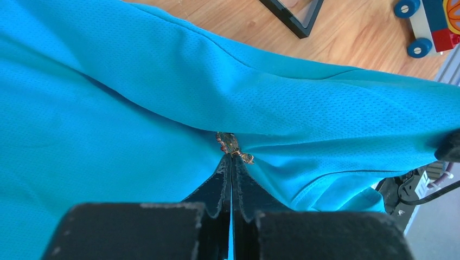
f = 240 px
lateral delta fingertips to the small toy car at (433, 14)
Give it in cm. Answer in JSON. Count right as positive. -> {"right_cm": 26.9}
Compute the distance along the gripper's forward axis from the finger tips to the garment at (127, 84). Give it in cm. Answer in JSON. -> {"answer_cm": 3.1}
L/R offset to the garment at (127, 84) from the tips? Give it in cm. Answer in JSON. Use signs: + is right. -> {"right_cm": -6.4}
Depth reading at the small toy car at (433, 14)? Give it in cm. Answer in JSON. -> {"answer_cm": 31.3}
